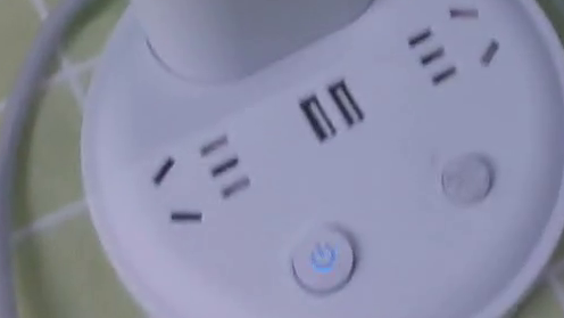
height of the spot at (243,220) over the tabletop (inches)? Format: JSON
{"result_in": 1.2}
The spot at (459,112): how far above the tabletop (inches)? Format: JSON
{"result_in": 1.1}
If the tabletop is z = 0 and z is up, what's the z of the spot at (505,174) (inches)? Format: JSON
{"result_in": 1.1}
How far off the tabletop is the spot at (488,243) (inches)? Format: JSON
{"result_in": 1.1}
